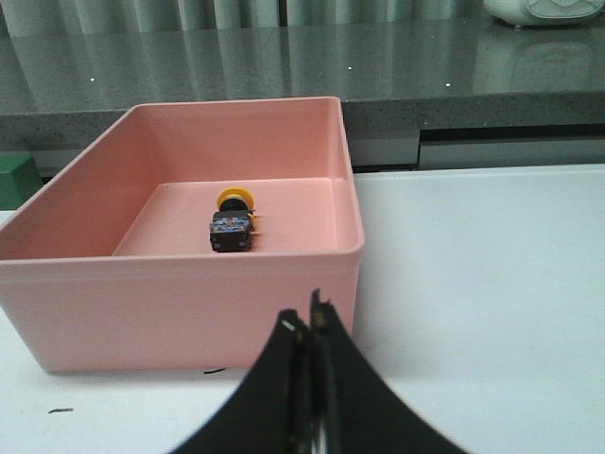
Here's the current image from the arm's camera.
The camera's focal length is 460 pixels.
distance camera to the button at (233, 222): 0.436 metres
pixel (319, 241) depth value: 0.459 metres
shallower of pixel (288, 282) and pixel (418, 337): pixel (288, 282)
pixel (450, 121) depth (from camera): 0.553 metres
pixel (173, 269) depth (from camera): 0.275 metres
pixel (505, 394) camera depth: 0.298 metres
